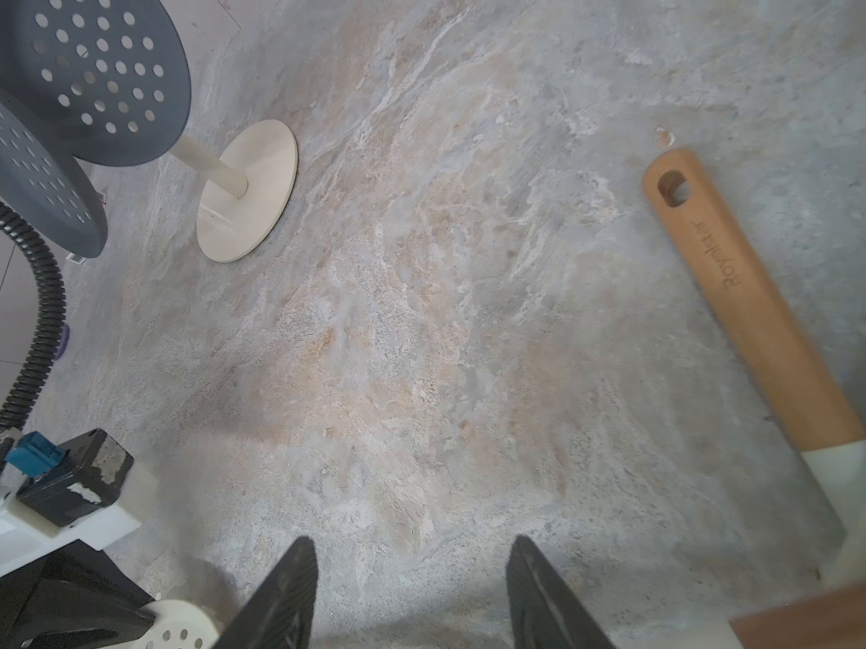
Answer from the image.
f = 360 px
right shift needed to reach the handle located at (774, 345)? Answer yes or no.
yes
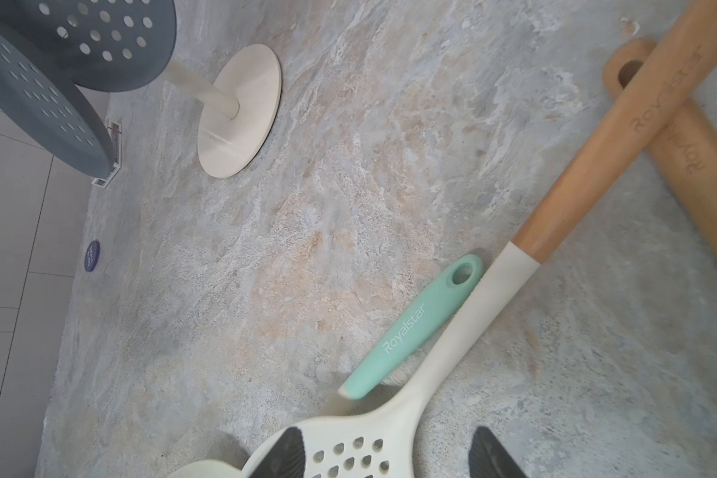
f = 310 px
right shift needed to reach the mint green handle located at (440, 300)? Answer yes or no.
yes
